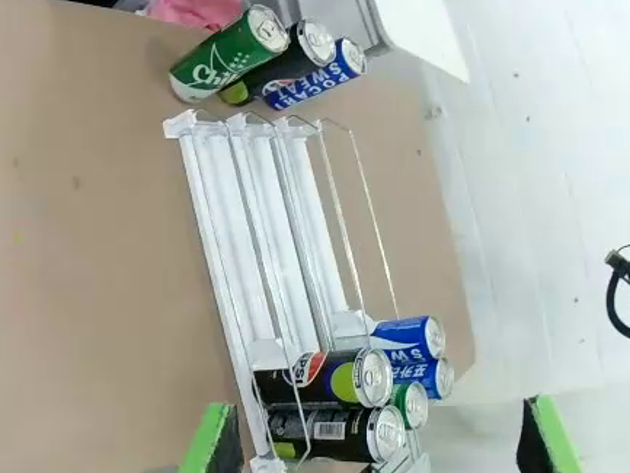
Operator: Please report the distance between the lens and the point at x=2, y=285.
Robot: 35 centimetres
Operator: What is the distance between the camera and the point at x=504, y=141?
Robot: 191 centimetres
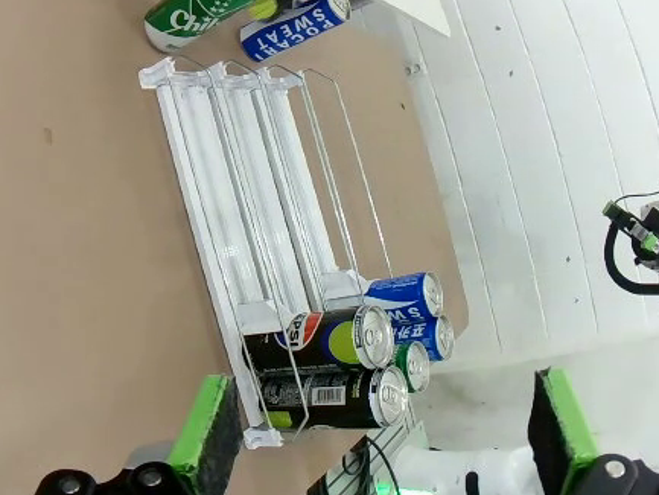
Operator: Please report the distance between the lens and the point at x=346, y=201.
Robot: 76 centimetres
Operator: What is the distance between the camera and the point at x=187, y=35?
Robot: 49 centimetres
